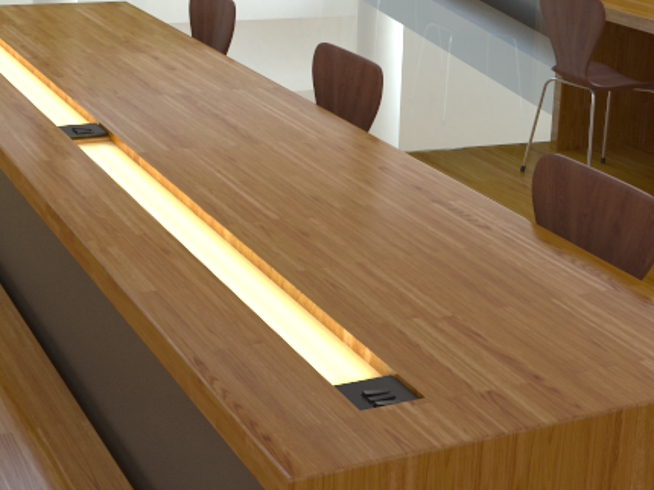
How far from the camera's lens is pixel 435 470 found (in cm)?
158

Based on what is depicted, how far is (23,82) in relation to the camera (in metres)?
3.42

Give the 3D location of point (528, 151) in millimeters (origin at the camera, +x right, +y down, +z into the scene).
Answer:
(733, -340, 4859)

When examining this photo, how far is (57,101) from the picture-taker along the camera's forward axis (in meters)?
3.25

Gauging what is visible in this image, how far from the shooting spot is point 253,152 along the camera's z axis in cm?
278

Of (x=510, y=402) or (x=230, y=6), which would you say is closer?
(x=510, y=402)

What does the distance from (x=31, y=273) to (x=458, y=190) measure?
851 mm

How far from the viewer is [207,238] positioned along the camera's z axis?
233 cm

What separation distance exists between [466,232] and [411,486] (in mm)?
821

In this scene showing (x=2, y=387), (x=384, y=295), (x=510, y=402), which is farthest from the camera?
(x=2, y=387)

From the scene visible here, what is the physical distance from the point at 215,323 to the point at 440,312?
33 centimetres

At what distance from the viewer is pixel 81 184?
8.32 ft

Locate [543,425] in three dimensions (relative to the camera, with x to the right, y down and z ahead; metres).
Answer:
(0.26, 0.22, 1.63)

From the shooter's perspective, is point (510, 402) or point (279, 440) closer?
point (279, 440)

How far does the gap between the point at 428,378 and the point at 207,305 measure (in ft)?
1.28

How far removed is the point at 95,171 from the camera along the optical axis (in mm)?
2622

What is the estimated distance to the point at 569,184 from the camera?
2445mm

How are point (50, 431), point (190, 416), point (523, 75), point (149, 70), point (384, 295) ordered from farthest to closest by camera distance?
1. point (523, 75)
2. point (149, 70)
3. point (50, 431)
4. point (384, 295)
5. point (190, 416)

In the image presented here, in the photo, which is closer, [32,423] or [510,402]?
[510,402]

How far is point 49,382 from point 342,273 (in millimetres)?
650

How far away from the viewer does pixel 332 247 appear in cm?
223

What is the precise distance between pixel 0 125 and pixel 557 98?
8.96ft

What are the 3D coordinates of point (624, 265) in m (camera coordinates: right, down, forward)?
(0.51, 0.04, 2.30)
